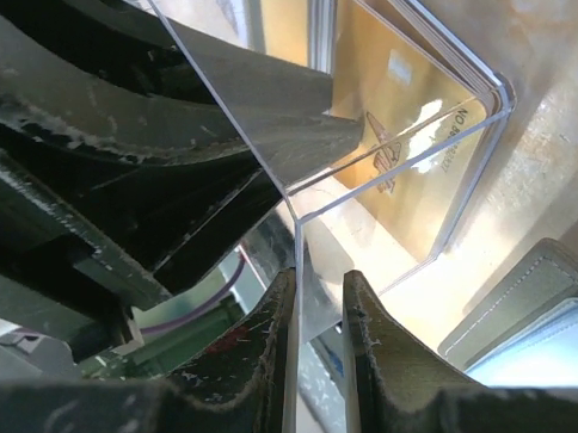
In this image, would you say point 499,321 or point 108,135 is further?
point 499,321

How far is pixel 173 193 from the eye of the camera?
0.137 metres

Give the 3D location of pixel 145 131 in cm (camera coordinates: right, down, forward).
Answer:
(-2.8, -1.7, 10.5)

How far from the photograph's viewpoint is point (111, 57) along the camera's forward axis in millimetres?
129

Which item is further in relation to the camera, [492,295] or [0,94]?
[492,295]

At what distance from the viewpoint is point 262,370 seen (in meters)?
0.078

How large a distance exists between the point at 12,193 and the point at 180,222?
5.1 cm

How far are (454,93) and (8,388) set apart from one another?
11.6cm

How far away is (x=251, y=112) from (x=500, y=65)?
0.065 m

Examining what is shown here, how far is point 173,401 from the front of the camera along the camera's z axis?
0.038 metres

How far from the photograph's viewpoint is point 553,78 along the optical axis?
0.347ft

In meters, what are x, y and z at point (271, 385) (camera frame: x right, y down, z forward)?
(-0.002, 0.023, 0.071)

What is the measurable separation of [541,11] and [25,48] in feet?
0.316

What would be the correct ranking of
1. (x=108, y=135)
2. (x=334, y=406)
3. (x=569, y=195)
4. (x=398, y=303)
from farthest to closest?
(x=334, y=406), (x=398, y=303), (x=569, y=195), (x=108, y=135)

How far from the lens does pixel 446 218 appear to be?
167mm

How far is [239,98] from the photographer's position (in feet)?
0.466

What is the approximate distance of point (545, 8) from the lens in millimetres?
100

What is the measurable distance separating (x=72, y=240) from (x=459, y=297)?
137mm

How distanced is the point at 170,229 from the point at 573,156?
102 mm

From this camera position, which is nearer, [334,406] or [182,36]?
[182,36]

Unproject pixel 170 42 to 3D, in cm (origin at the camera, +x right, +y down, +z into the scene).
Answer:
(-3.1, -4.6, 13.7)

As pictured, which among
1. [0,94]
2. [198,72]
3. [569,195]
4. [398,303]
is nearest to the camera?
[0,94]

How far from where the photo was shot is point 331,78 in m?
0.170
